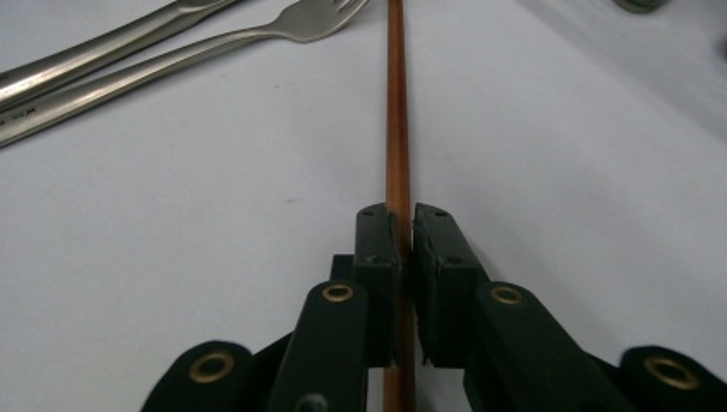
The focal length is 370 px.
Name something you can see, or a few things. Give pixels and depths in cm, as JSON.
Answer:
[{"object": "chopstick", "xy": [395, 103], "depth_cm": 13.2}]

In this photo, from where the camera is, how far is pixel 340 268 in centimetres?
8.4

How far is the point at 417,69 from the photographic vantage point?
14.1cm

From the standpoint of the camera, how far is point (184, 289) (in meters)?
0.112

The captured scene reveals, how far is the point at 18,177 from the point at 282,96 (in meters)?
0.096

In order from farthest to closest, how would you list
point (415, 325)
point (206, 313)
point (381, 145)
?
point (381, 145)
point (206, 313)
point (415, 325)

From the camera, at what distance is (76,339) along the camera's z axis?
107 mm

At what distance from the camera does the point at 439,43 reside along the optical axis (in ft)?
0.477

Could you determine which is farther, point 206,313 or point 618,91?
point 618,91

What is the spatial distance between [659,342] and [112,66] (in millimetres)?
206

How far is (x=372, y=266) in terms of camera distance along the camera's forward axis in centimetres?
7.1

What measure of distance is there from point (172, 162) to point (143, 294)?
0.149 ft

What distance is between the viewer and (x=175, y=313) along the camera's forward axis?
10.9 centimetres

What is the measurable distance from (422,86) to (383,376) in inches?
3.96

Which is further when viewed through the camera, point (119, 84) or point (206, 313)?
point (119, 84)

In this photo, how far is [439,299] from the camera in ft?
0.229

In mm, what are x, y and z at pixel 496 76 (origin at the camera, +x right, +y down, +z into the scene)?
(49, -48, 138)

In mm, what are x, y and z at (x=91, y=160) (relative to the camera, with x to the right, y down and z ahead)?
(-96, -16, 131)
